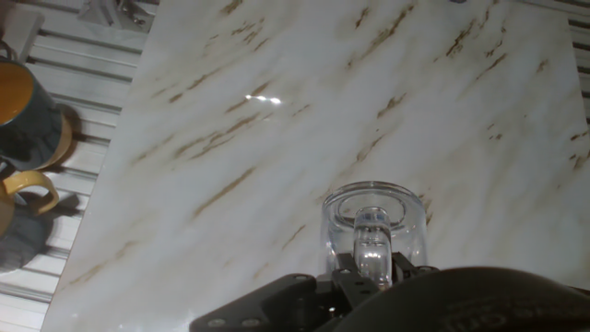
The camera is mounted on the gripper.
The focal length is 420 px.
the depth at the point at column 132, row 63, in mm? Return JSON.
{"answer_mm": 548}
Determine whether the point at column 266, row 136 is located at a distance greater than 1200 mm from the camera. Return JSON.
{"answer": false}
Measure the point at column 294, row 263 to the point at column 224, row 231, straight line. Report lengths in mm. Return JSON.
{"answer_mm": 85}
